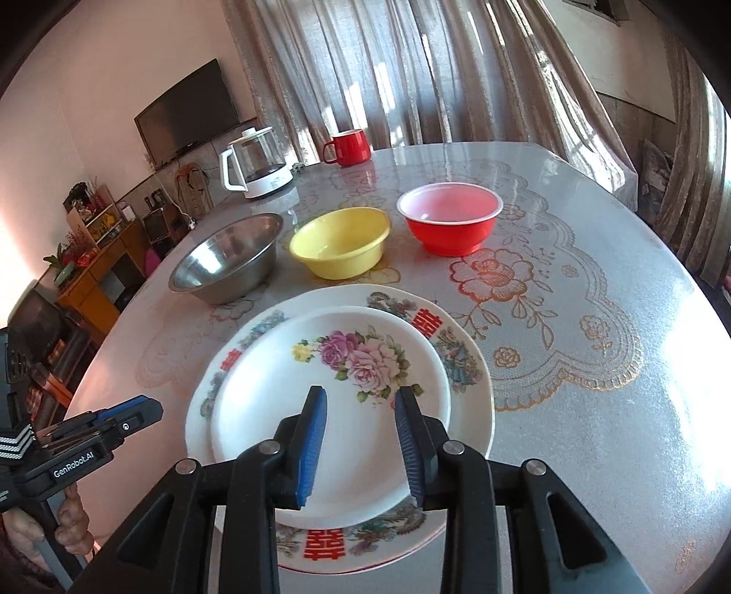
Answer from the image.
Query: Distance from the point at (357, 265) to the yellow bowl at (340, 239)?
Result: 8.2 cm
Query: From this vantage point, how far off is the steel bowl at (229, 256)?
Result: 37.1 cm
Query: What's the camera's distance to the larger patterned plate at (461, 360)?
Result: 15.8 cm
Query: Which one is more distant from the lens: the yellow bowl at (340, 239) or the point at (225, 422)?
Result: The yellow bowl at (340, 239)
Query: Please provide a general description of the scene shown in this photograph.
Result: A table with a floral, lace-like covering holds two stacked decorated plates, three bowls, a mug and a kettle with a clear body. Black gripper jaws extend over the plates from the bottom edge, and another gripper with a hand behind it is visible at the left. Behind the table are long curtains, a dark wall-mounted screen and a cluttered wooden desk.
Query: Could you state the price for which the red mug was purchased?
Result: The purchase price of the red mug cannot be determined from the photograph.
